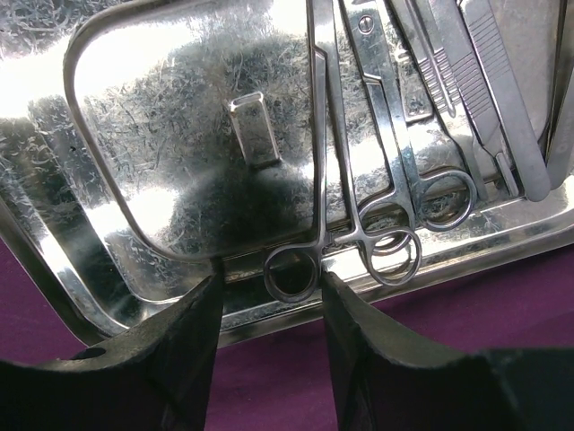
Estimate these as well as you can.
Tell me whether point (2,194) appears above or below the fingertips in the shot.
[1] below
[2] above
[2] above
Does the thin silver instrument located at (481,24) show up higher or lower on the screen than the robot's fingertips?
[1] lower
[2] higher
[2] higher
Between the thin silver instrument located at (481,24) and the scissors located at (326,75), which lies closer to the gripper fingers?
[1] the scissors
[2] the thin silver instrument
[1] the scissors
